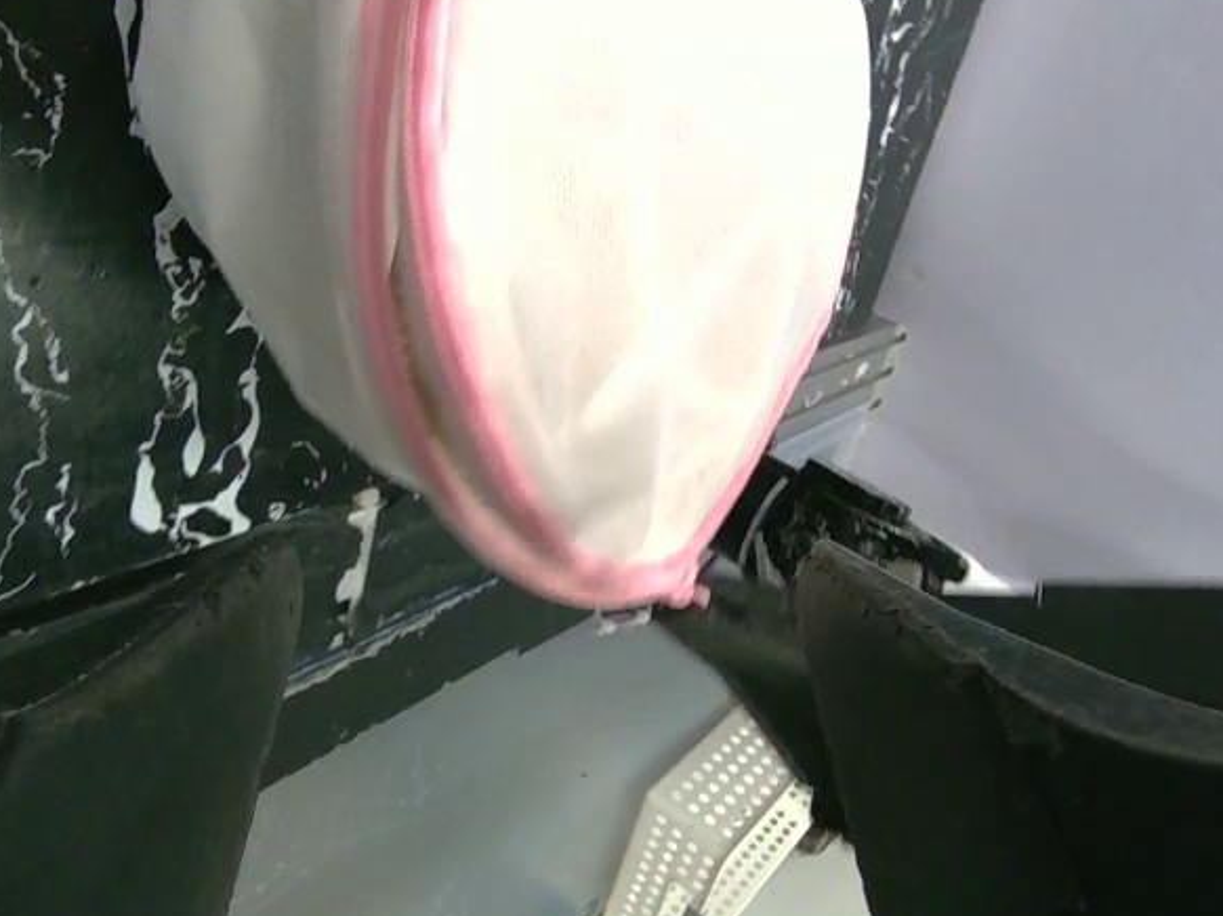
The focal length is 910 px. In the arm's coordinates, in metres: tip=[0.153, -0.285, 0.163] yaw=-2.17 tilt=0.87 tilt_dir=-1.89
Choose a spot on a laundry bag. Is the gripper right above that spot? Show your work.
Laundry bag: at (505, 137)
Where the gripper would land: (460, 504)
Error right in the picture ≈ 0.021 m
Error up in the picture ≈ 0.058 m
Picture right, in the arm's axes = (cos(yaw), sin(yaw)) = (cos(-2.17), sin(-2.17)) = (-0.564, -0.826)
Picture up, in the arm's axes = (-sin(yaw), cos(yaw)) = (0.826, -0.564)
Move = error right × picture right + error up × picture up = 0.021 × (-0.564, -0.826) + 0.058 × (0.826, -0.564) = (0.036, -0.050) m
Goal = tip + move = (0.153, -0.285) + (0.036, -0.050) = (0.189, -0.335) m
Distance to move = √(0.036² + (-0.050)²) = 0.062 m
Lined up (within 0.02 m)? 0.062 ≥ 0.02, so no
